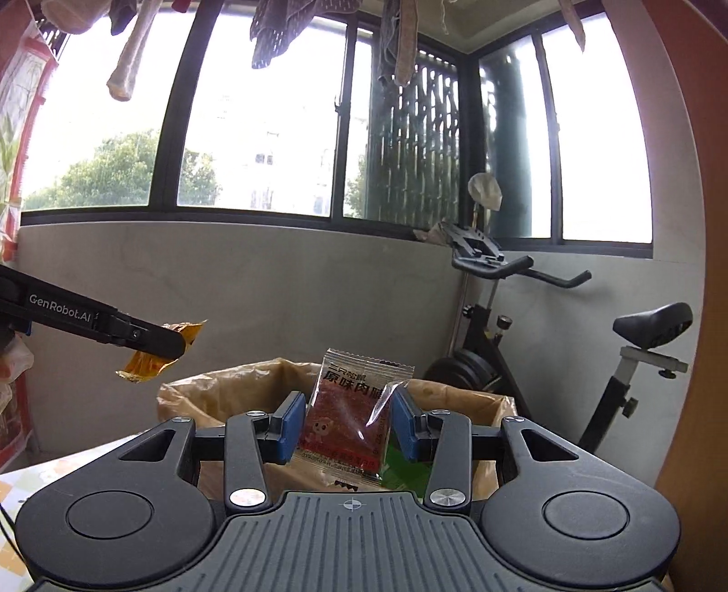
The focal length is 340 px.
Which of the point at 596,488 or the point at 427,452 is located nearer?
the point at 596,488

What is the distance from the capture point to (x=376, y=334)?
4.614 ft

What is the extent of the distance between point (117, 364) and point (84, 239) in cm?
46.5

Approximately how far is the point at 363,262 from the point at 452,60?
151.0 cm

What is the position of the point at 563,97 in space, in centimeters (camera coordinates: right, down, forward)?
(95.7, -99.7, 107.1)

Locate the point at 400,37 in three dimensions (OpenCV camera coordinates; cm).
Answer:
(11.1, -64.4, 57.9)

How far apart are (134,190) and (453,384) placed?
146.3 cm

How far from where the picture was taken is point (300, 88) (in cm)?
127.6

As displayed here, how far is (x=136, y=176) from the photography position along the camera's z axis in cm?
108.1

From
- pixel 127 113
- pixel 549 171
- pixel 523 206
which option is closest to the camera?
pixel 127 113

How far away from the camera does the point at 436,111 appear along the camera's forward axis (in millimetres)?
1657

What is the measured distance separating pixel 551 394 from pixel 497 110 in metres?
1.492

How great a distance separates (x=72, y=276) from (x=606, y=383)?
186.9 centimetres

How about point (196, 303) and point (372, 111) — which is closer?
point (196, 303)

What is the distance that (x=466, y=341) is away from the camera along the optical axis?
1199 mm

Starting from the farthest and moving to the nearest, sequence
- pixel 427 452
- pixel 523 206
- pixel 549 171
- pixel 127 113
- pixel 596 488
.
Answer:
1. pixel 523 206
2. pixel 549 171
3. pixel 127 113
4. pixel 427 452
5. pixel 596 488

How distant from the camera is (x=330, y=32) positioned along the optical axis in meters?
1.264

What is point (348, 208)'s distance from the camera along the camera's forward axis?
1.475 metres

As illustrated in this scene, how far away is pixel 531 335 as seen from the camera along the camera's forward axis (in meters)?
1.217

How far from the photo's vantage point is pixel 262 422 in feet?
0.324

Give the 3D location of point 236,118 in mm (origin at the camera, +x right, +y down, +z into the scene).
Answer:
(-487, -845, 1201)

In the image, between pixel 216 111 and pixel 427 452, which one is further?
pixel 216 111

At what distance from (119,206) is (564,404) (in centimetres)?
185.0
